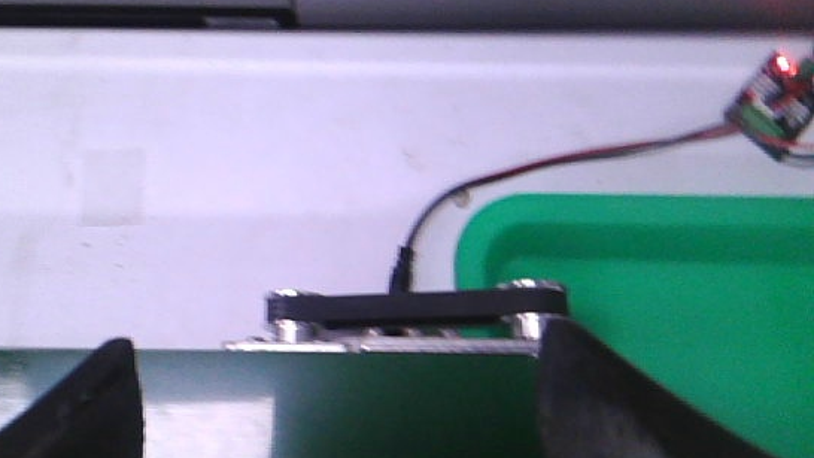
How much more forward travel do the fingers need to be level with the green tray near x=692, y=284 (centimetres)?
20.7
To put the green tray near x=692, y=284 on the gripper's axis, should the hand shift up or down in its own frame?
down
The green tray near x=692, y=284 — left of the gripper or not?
No.
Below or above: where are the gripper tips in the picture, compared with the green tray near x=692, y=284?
Below.
